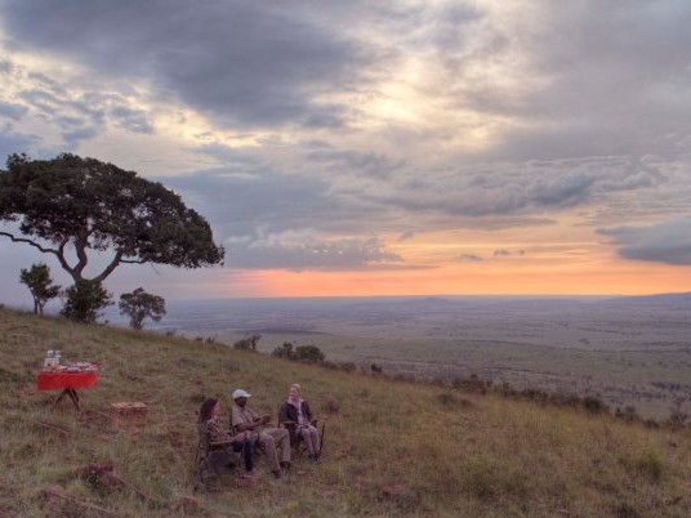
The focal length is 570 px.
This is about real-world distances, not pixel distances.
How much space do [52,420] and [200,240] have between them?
61.6 feet

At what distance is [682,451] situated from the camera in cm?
1289

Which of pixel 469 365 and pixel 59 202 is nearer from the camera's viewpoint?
pixel 59 202

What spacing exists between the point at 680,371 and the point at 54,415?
58.6 metres

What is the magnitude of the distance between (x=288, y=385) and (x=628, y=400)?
27015mm

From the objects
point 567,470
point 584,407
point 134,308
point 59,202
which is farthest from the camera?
point 134,308

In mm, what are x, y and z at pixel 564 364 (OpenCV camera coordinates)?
(22547, 10849, 58039)

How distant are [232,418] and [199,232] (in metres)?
19.7

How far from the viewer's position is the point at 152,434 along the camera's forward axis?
9564 mm

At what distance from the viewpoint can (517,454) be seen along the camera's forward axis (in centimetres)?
1043

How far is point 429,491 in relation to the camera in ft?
27.5

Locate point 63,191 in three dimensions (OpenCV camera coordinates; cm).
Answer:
(-1208, -290, 2510)

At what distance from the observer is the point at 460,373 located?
145ft

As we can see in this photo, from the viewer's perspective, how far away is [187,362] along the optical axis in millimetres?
17249

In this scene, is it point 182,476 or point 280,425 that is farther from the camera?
point 280,425

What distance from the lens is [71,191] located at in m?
25.6

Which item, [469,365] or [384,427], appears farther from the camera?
[469,365]

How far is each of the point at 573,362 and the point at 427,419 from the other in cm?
5167

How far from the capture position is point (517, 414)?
48.8 ft

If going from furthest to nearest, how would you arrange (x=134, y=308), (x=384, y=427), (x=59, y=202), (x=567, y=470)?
(x=134, y=308) → (x=59, y=202) → (x=384, y=427) → (x=567, y=470)

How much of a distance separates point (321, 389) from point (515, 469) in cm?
763

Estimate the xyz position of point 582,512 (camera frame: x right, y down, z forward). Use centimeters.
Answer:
(341, 364, 809)

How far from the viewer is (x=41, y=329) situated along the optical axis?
18750 mm
